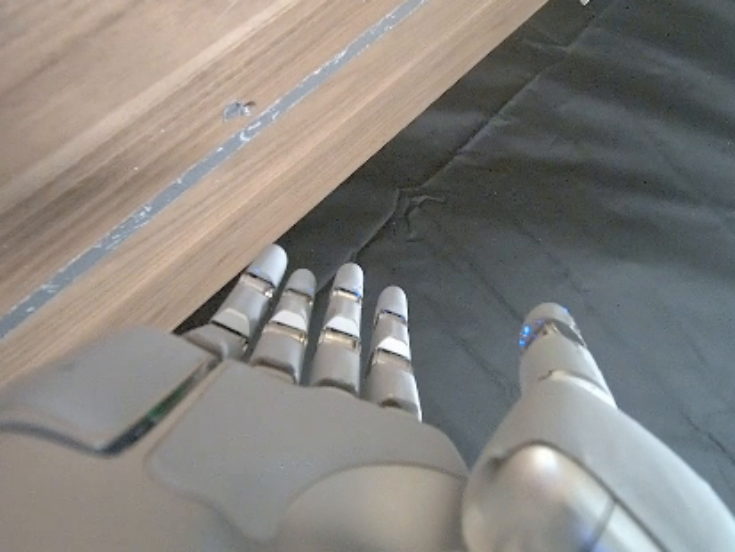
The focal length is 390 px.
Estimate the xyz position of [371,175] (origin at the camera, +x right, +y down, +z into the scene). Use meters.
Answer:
(0.006, -0.137, 0.595)

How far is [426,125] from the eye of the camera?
2.083 ft

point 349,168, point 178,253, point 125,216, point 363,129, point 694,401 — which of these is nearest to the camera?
point 125,216

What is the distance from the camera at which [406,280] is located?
22.17 inches

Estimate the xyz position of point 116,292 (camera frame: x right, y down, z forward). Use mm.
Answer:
(-189, 12, 303)

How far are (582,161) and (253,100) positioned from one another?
1.958ft

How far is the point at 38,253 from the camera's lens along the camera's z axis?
8.17 inches

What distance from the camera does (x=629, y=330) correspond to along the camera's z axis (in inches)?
23.75

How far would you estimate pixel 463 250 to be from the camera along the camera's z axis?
589 mm

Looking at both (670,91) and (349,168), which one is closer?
(349,168)

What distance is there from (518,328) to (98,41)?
1.807 ft

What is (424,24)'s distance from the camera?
36.2cm

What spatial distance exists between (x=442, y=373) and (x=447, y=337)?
0.047 metres

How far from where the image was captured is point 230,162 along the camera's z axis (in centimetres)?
28.6

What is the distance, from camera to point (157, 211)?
0.261 meters

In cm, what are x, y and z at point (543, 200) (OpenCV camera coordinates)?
(28.3, -11.1, 63.2)

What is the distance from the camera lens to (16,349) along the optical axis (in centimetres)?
25.9

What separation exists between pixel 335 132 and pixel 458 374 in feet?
1.108

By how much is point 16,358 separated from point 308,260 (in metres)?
0.326

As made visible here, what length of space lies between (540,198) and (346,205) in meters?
0.313

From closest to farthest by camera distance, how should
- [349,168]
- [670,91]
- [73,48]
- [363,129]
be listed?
[73,48] < [363,129] < [349,168] < [670,91]

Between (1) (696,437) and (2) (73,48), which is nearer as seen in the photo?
(2) (73,48)

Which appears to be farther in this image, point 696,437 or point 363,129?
point 696,437
